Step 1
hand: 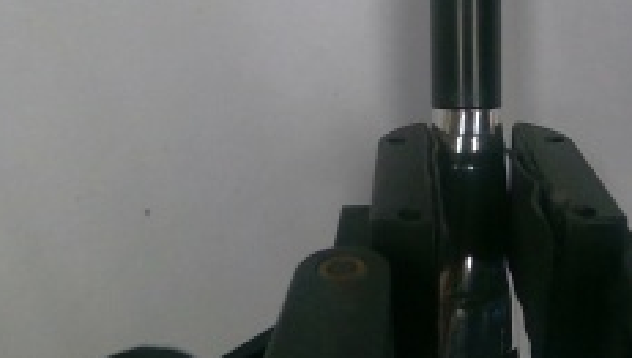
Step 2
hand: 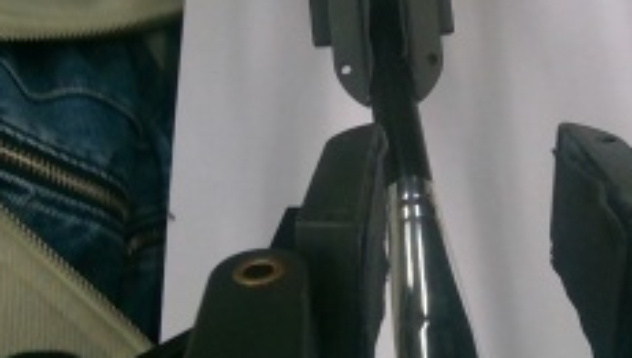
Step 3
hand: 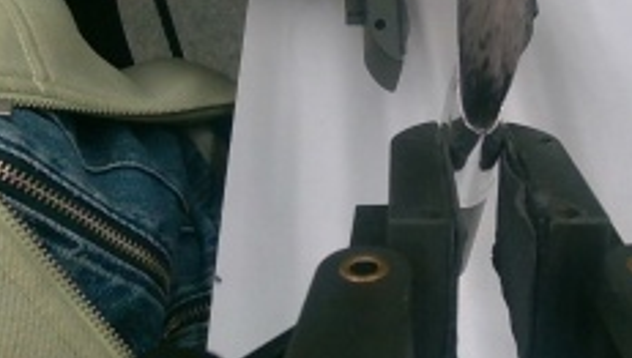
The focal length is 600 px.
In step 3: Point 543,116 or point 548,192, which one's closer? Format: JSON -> {"result": "point 548,192"}
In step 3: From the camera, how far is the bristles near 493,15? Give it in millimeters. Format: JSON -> {"result_mm": 75}
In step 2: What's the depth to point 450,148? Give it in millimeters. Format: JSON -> {"result_mm": 243}
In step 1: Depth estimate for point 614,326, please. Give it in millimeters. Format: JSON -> {"result_mm": 67}
